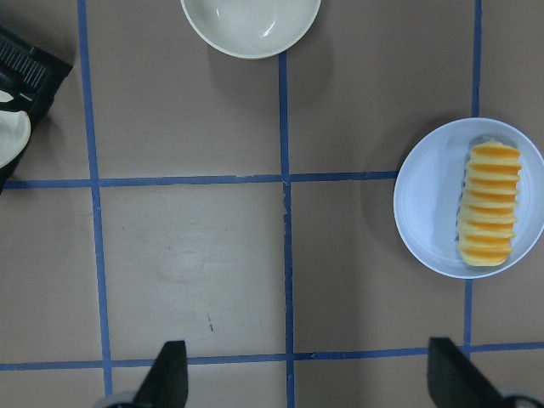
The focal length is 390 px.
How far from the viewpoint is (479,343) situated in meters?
0.536

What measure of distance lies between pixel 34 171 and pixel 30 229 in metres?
0.073

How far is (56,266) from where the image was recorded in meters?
0.503

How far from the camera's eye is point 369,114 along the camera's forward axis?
0.496m

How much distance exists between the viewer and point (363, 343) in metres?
0.529

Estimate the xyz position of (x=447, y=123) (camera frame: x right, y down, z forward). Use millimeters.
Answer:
(209, -99, 475)

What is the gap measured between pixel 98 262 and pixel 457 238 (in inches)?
18.32

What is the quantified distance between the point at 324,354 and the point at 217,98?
363 mm

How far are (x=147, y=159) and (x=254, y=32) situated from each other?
202 millimetres

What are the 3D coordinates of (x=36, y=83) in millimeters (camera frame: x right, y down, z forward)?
(-280, -144, 464)

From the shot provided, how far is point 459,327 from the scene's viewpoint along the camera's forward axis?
532 millimetres

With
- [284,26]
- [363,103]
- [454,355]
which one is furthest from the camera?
[363,103]

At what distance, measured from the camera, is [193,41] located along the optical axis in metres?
0.479

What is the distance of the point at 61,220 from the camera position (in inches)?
19.56

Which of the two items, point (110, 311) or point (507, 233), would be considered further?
point (110, 311)

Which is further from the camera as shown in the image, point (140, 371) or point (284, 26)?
point (140, 371)

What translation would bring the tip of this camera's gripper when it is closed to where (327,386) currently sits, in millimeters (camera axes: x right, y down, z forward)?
(60, 187, 373)

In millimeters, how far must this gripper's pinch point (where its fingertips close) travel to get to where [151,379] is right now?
65

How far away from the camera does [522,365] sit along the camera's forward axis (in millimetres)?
542

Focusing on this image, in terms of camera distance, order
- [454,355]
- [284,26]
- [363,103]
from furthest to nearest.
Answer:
[363,103]
[284,26]
[454,355]

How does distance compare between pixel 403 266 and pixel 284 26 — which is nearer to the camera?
pixel 284 26

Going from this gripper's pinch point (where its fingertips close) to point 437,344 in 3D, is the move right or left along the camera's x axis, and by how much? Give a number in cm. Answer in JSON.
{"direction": "right", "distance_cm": 4.4}

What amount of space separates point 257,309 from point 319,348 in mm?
99

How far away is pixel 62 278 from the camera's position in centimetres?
50.5

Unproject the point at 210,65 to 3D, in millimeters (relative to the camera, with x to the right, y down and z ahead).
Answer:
(-78, -171, 483)

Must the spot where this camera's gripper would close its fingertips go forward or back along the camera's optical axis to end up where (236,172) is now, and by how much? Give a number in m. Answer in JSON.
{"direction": "forward", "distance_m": 0.338}

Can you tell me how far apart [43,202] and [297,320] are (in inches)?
14.01
